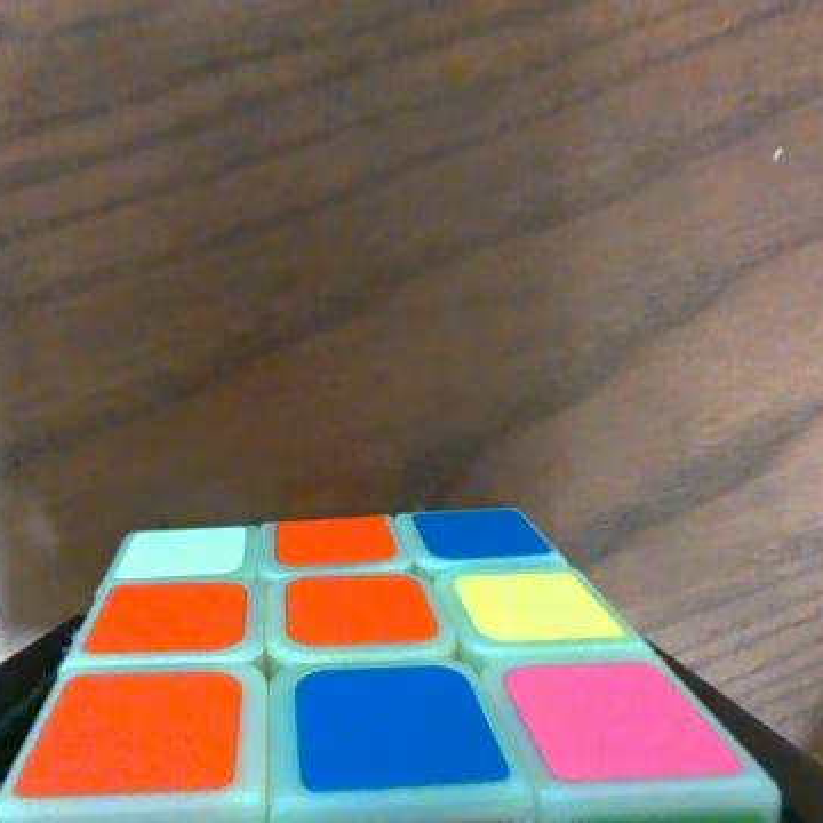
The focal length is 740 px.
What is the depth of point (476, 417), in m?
0.10
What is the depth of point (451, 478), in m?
0.11
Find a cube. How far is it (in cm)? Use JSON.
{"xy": [147, 739], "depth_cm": 5.6}
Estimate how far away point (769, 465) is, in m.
0.11
